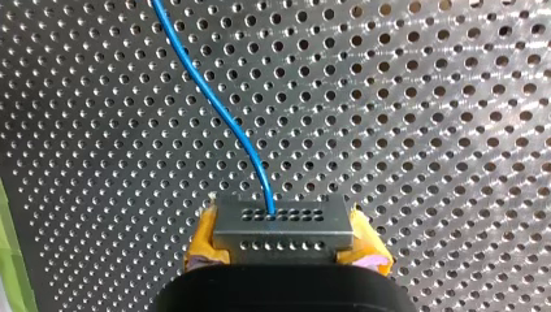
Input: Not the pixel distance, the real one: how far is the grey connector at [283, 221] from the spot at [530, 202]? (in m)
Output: 0.265m
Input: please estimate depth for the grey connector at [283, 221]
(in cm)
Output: About 12.8cm.
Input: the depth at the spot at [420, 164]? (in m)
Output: It's 0.314m away.
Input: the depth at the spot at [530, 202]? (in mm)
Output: 307mm or so.
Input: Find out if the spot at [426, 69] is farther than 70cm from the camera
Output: no
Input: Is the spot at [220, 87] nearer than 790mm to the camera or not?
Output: yes
